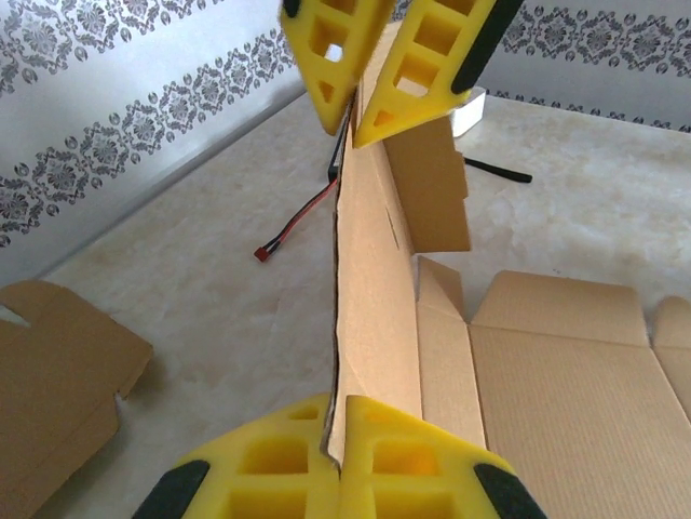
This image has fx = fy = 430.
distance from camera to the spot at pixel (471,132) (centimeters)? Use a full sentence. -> The z-distance from the camera to the spot at pixel (471,132) is 59.6 centimeters.
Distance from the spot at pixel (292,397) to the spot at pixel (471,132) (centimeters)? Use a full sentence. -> The actual distance between the spot at pixel (471,132) and the spot at pixel (292,397) is close to 44.5 centimeters.
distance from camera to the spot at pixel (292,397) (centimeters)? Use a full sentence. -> The distance from the camera to the spot at pixel (292,397) is 34.9 centimeters.
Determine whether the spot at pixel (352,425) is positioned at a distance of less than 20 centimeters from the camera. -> Yes
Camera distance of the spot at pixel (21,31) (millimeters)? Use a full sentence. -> The distance between the lens and the spot at pixel (21,31) is 413 millimeters.
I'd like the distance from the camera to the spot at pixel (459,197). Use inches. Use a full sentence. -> The range from the camera to the spot at pixel (459,197) is 11.8 inches.
